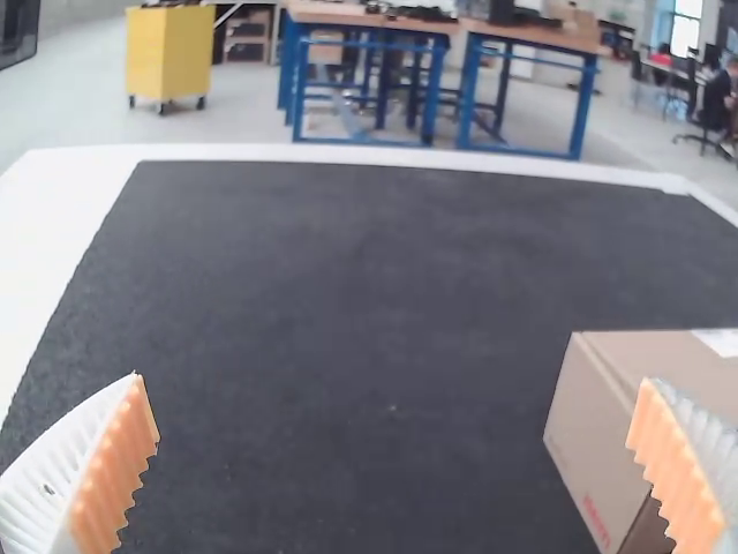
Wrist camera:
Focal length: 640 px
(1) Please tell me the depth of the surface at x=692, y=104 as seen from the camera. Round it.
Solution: 601 cm
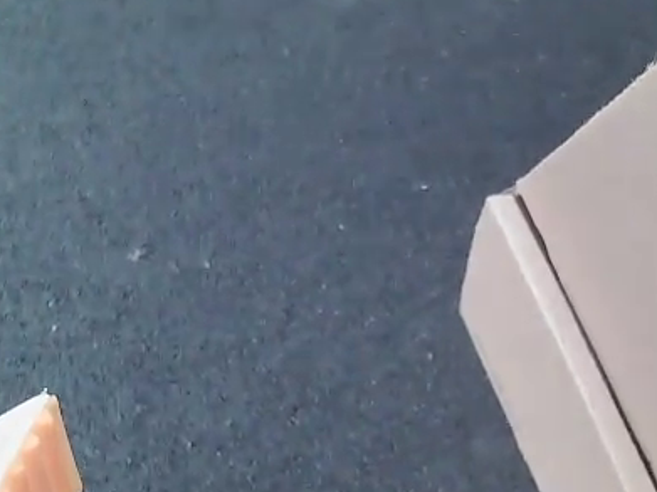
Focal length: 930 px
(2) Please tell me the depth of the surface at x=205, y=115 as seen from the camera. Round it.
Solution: 31 cm
